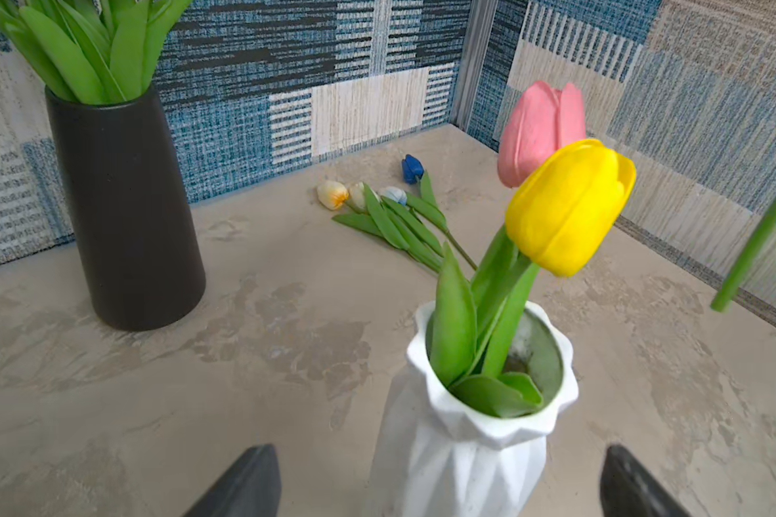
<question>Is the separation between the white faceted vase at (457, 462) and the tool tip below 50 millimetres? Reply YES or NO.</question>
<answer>NO.</answer>
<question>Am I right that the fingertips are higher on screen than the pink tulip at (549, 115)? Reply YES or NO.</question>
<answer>NO.</answer>
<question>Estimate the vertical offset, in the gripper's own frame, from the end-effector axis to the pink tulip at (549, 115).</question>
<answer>Up 43 millimetres.</answer>
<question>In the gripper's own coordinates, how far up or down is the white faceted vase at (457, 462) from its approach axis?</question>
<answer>Down 71 millimetres.</answer>
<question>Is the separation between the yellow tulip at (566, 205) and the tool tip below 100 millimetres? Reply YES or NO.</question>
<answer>YES.</answer>
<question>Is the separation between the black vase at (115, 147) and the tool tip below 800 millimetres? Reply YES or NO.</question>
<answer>YES.</answer>
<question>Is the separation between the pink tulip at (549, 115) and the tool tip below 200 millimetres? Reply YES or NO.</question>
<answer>YES.</answer>
